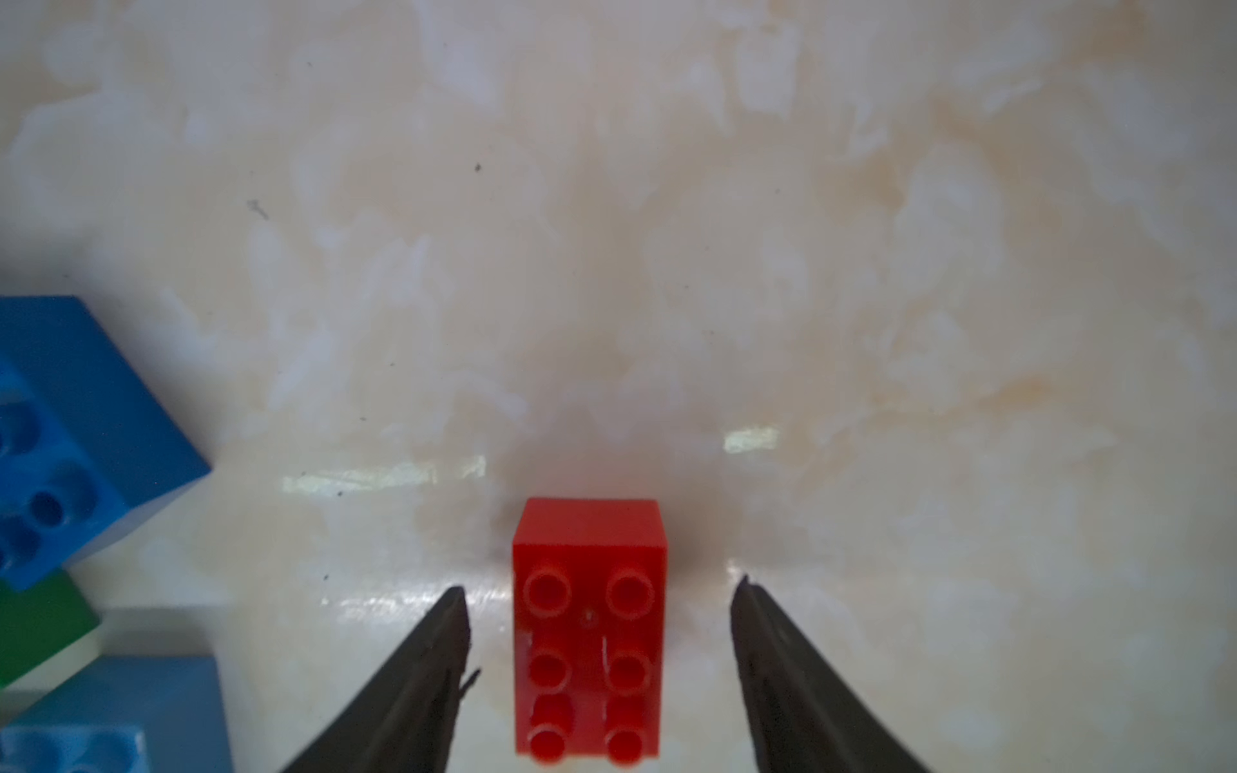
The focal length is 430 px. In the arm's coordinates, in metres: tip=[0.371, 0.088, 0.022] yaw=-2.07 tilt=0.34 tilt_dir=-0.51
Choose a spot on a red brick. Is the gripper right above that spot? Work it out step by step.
Red brick: at (587, 629)
Spot straight below the gripper: (608, 621)
Offset right in the picture ≈ -0.004 m
Offset up in the picture ≈ 0.006 m
Picture right, in the arm's axes = (cos(yaw), sin(yaw)) = (cos(-2.07), sin(-2.07)) = (-0.479, -0.878)
Picture up, in the arm's axes = (-sin(yaw), cos(yaw)) = (0.878, -0.479)
Move = offset right * picture right + offset up * picture up = -0.004 * (-0.479, -0.878) + 0.006 * (0.878, -0.479) = (0.007, 0.001) m
Goal = tip + move = (0.371, 0.088) + (0.007, 0.001) = (0.378, 0.089) m
Length of the move = sqrt(0.007^2 + 0.001^2) = 0.007 m
Lined up (within 0.02 m)? 0.007 < 0.02, so yes
